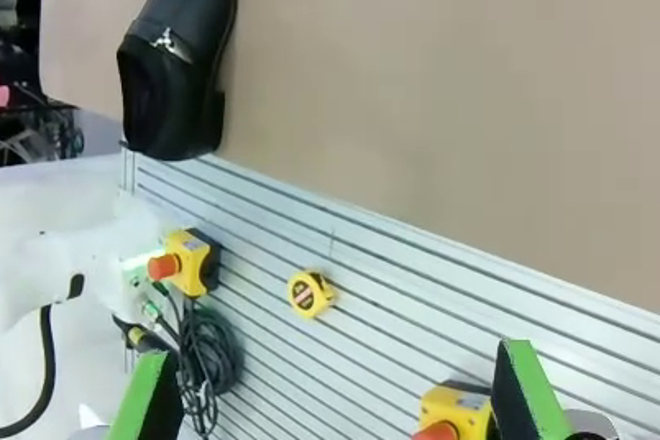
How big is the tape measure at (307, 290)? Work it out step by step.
Physical span ≈ 6.0 cm
Edge pixels: (295, 274), (322, 311)
Span in the image = sqrt((322 - 295)^2 + (311 - 274)^2) = 46 px
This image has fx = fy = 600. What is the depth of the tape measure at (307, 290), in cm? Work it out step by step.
Distance from the camera = focal length * physical span / span in the image = 600 * 6.0 / 46 = 78.3 cm
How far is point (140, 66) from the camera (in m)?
0.568
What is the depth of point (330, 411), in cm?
78.3
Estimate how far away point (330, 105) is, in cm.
52.3
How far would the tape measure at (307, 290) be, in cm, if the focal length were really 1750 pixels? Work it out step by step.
Distance from the camera = focal length * physical span / span in the image = 1750 * 6.0 / 46 = 228.3 cm
